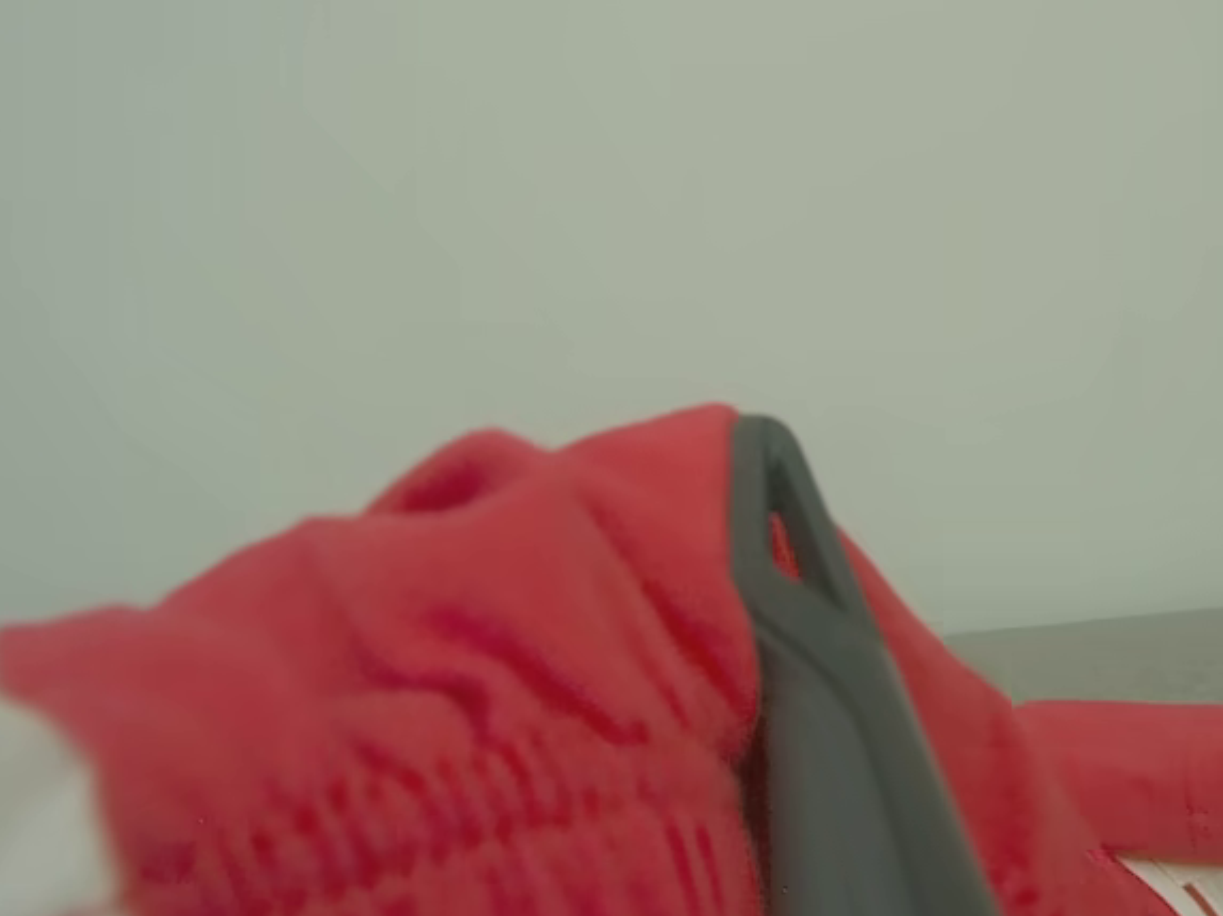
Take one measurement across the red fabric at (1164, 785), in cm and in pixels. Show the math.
Actual size ≈ 4.6 cm
Opposite edges: (1163, 859), (1167, 705)
Apparent size = sqrt((1167 - 1163)^2 + (859 - 705)^2) = 154 px
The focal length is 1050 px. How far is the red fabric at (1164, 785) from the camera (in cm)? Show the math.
Depth = focal length * actual size / apparent size = 1050 * 4.6 / 154 = 31.4 cm
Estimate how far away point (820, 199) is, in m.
0.565
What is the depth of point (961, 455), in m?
0.617
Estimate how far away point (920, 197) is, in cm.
56.9
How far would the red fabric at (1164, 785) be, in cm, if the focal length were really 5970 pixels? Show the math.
Depth = focal length * actual size / apparent size = 5970 * 4.6 / 154 = 178.3 cm
